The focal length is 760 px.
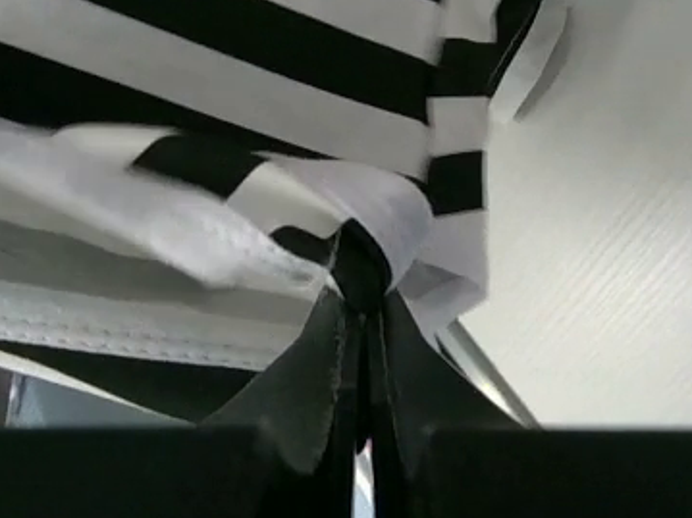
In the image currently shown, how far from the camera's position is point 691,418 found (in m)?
0.306

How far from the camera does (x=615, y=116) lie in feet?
1.054

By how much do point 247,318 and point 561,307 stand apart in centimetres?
23.5

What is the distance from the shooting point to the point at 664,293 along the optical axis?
1.019 feet

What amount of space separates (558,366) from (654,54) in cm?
14.7

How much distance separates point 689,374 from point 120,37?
0.258 meters

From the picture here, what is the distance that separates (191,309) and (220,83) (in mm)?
47

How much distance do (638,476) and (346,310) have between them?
0.295 ft

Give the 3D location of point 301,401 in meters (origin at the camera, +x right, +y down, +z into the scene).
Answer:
(-0.005, 0.016, 0.086)

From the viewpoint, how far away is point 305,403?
85 mm

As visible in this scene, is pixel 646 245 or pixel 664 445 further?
pixel 646 245

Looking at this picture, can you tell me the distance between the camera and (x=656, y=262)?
0.313 meters

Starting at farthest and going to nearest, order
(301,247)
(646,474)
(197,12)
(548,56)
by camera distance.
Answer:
(548,56) > (197,12) > (301,247) > (646,474)

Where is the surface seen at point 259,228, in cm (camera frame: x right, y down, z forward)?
(-1.5, -0.6, 13.2)

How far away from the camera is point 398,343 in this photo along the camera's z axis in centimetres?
10.5

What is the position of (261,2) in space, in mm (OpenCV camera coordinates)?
(-18, -54, 155)

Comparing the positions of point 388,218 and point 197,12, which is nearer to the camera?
point 388,218

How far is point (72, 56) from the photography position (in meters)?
0.147

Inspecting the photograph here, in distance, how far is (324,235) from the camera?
5.03 inches

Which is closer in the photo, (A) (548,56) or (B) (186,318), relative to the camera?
(B) (186,318)

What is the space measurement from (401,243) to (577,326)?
0.774 ft

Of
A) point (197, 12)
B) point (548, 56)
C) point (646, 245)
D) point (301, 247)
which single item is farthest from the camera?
point (548, 56)

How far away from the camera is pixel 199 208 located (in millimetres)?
135
